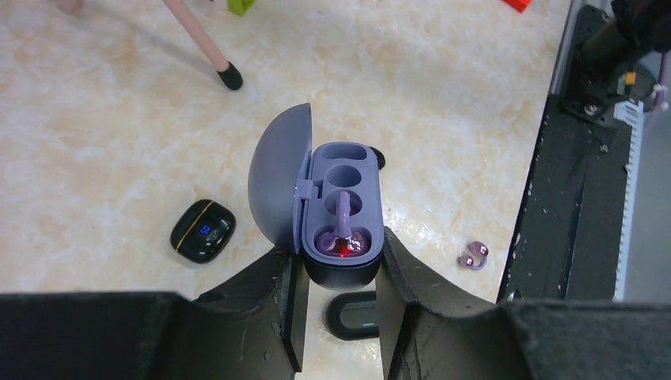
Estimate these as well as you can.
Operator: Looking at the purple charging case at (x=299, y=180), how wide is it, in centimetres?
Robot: 5.4 centimeters
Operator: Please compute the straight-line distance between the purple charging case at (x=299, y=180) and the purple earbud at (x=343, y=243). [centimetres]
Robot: 2.4 centimeters
